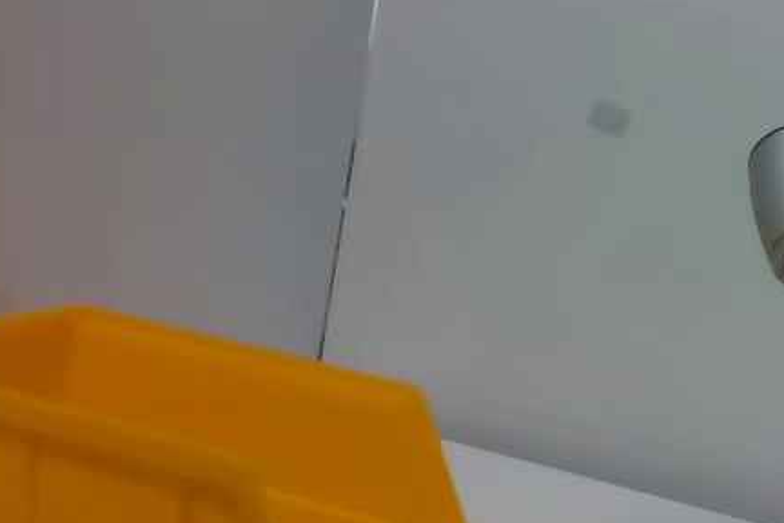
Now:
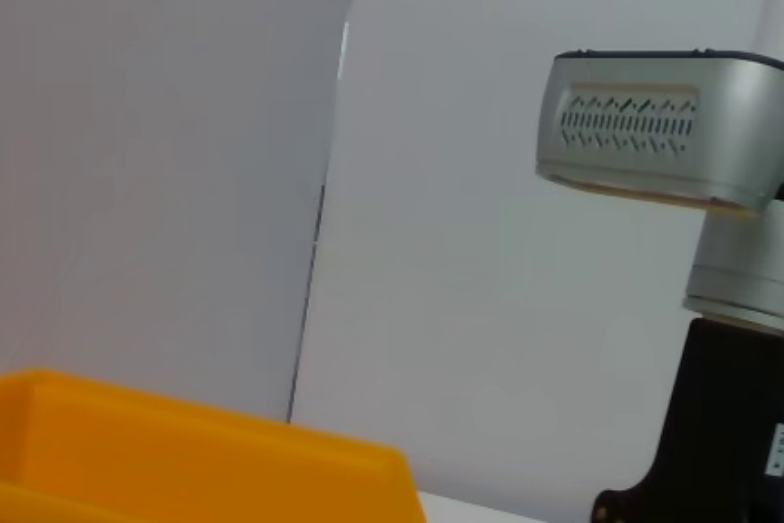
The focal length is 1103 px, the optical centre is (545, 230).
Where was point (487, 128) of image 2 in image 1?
[514, 88]
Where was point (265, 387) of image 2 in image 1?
[296, 335]
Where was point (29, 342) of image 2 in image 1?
[74, 281]
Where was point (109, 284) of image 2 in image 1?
[149, 229]
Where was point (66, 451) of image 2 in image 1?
[108, 382]
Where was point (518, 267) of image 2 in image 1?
[542, 225]
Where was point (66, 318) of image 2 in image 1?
[108, 260]
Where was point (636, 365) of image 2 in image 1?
[655, 323]
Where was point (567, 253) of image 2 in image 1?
[590, 212]
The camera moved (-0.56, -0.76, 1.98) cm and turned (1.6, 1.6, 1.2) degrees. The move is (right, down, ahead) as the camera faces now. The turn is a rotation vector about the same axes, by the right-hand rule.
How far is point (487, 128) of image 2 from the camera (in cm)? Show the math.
Same point in image 1: (514, 88)
Lens distortion: small
Without the rotation = (514, 88) rotated by (-1.6, -1.6, -1.2) degrees = (481, 120)
Shift in y = 120 - 128 = -8 px, too small to triangulate
Depth ≈ 81.8 cm
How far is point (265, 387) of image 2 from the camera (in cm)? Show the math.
Same point in image 1: (296, 335)
Lens distortion: small
Without the rotation = (296, 335) rotated by (-1.6, -1.6, -1.2) degrees = (265, 373)
Shift in y = 373 - 387 = -14 px
Pixels from centre = 373 - 230 = 143 px
Depth = (focal length · move down - pixels from centre · move ahead) / shift = (1103 · (-0.76) - 143 · 1.98) / (-14) = (-838.28 - 283.14) / (-14) = -1121.42 / (-14) = 80.1 cm
